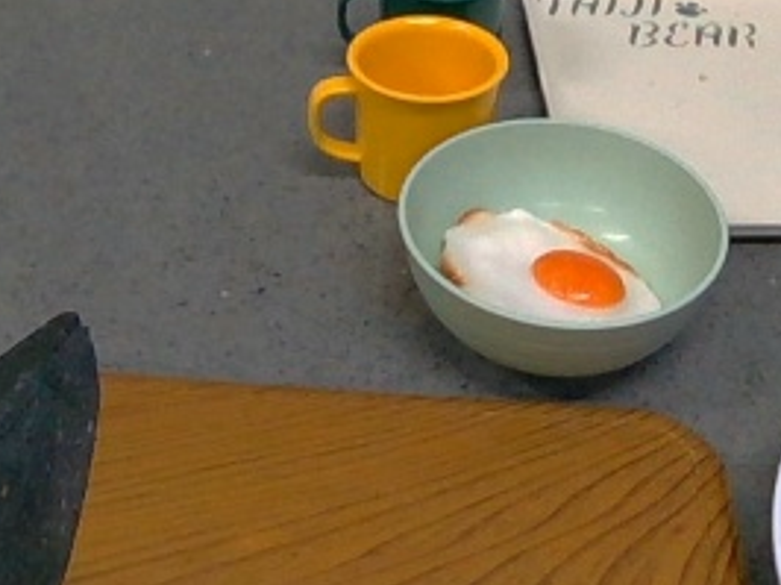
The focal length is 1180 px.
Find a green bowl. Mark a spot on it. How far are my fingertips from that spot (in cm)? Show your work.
Where the fingertips would meet: at (586, 357), depth ≈ 10.2 cm
Green bowl: at (603, 183), depth ≈ 53.5 cm
Ahead = object depth - fingertip depth = 53.5 - 10.2 = 43.3 cm
Right of the fingertips ≈ 5.2 cm
Down from the fingertips ≈ 0.0 cm
Total distance = √(ahead² + right² + down²) = √(43.3² + 5.2² + 0.0²) = 43.6 cm
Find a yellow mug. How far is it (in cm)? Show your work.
Pixel: (427, 74)
Edge pixels: (354, 162), (469, 21)
Size in pixels = √((469 - 354)² + (162 - 21)²) = 182 px
True size ≈ 9.0 cm
Depth = focal length · true size / size in pixels = 1180 · 9.0 / 182 = 58.4 cm
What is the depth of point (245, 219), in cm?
55.9
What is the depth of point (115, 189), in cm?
57.6
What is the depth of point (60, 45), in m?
0.69
